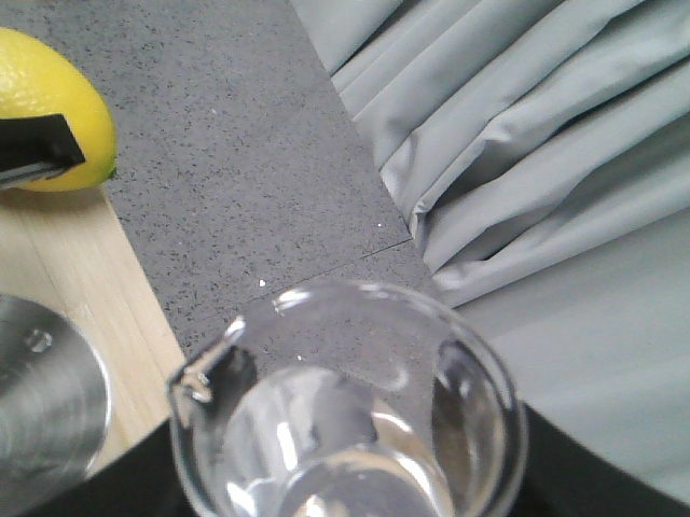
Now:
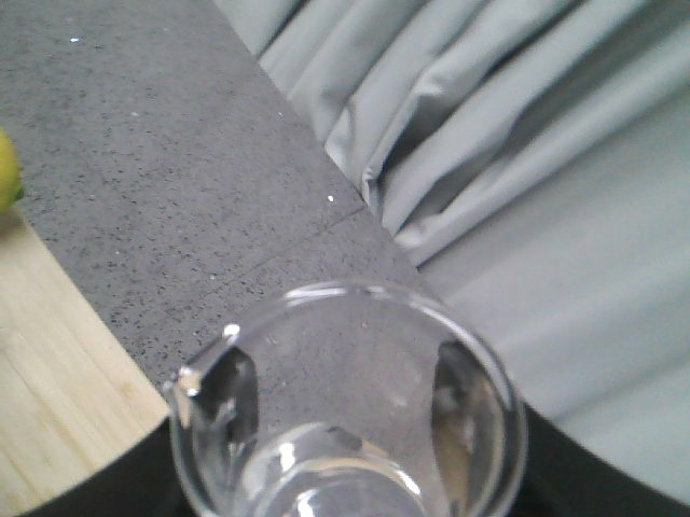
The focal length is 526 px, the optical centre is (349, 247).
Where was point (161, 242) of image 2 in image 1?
[220, 240]
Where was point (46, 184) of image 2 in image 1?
[126, 165]
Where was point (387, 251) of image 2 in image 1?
[424, 287]
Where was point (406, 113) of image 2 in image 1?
[470, 155]
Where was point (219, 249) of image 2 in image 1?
[271, 256]
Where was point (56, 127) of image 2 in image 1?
[142, 112]
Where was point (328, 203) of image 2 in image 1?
[376, 229]
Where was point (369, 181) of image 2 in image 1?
[419, 215]
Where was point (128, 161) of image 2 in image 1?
[202, 155]
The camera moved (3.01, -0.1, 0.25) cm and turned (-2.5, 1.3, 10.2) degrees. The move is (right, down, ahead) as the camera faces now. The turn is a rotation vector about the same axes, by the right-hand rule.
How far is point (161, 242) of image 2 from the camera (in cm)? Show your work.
Match in image 1: (220, 240)
Lens distortion: small
Corrected for the turn = (220, 240) rotated by (2.5, -1.3, -10.2) degrees = (206, 241)
Shift in x = 206 − 161 = 45 px
Pixels from centre = 206 − 349 = -143 px
Depth = (focal length × move right − pixels from centre × move ahead) ÷ shift = (526 × 3.01 − (-143) × 0.25) ÷ 45 = (1583.26 − (-35.75)) ÷ 45 = 1619.01 ÷ 45 = 36.0 cm
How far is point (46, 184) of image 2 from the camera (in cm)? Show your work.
Match in image 1: (126, 165)
Lens distortion: small
Corrected for the turn = (126, 165) rotated by (2.5, -1.3, -10.2) degrees = (97, 183)
Shift in x = 97 − 46 = 51 px
Pixels from centre = 97 − 349 = -252 px
Depth = (focal length × move right − pixels from centre × move ahead) ÷ shift = (526 × 3.01 − (-252) × 0.25) ÷ 51 = (1583.26 − (-63)) ÷ 51 = 1646.26 ÷ 51 = 32.3 cm
